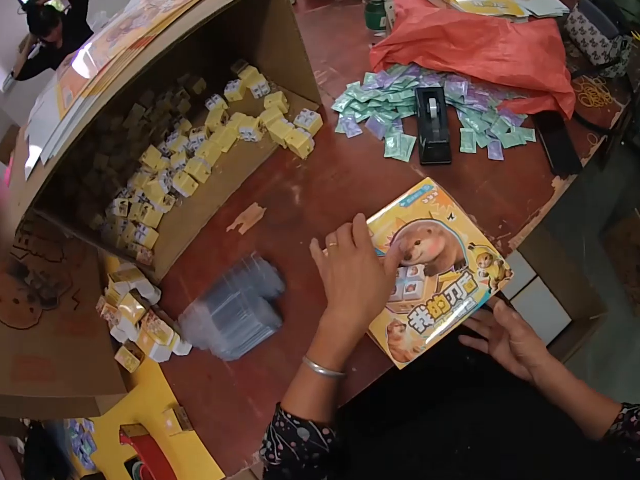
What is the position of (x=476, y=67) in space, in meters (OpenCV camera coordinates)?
(0.297, -0.342, 0.498)

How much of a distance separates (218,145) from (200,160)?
0.05 m

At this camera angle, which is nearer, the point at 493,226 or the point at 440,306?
the point at 440,306

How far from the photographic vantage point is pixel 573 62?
53.0 cm

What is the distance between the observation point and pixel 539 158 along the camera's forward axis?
0.49 m

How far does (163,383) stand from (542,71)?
0.96m

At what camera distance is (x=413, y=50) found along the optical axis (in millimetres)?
584

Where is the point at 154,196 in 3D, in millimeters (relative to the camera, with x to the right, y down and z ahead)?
(-364, -87, 613)

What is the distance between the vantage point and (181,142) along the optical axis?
0.67m

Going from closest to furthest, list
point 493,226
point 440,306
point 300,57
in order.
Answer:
point 440,306
point 493,226
point 300,57

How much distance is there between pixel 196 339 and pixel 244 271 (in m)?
0.16

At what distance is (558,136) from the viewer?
487 mm

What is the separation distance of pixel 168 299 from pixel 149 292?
0.06 metres

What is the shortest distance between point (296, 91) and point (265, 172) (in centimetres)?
19.9

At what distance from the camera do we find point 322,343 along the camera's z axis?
369mm

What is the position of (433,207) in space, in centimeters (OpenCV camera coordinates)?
(15.9, -4.6, 42.3)

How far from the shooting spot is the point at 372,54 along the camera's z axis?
2.022ft

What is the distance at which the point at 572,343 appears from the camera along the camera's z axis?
22.70 inches

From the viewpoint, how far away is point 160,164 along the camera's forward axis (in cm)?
66.1

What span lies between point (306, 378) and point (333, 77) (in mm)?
650

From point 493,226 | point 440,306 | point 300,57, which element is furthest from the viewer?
point 300,57

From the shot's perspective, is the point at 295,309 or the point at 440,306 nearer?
the point at 440,306
